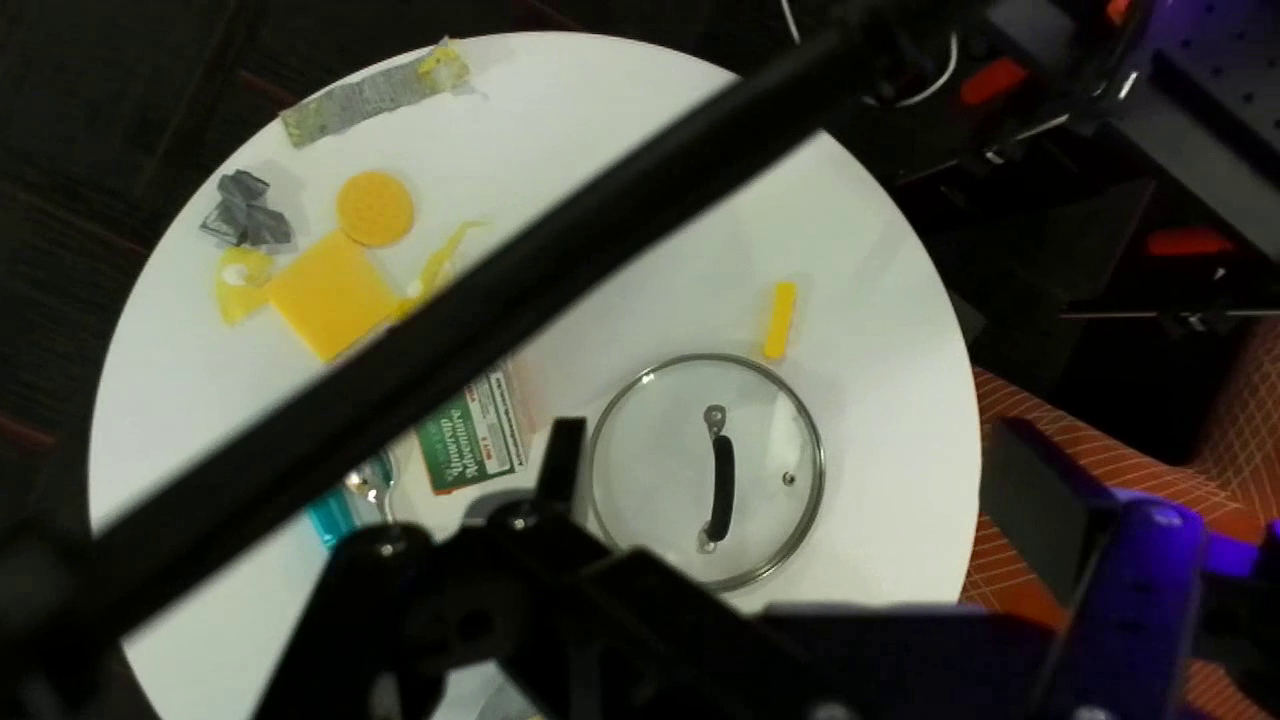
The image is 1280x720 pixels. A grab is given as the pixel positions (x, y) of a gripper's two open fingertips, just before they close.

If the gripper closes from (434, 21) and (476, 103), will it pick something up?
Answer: Yes

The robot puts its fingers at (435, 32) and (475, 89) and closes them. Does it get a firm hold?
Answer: Yes

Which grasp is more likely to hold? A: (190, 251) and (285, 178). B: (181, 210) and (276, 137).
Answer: A

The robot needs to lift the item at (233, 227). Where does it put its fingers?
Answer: [[206, 209], [277, 265]]

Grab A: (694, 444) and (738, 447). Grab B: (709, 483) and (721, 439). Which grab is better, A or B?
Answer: A

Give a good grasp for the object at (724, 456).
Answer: [[689, 483], [738, 484]]

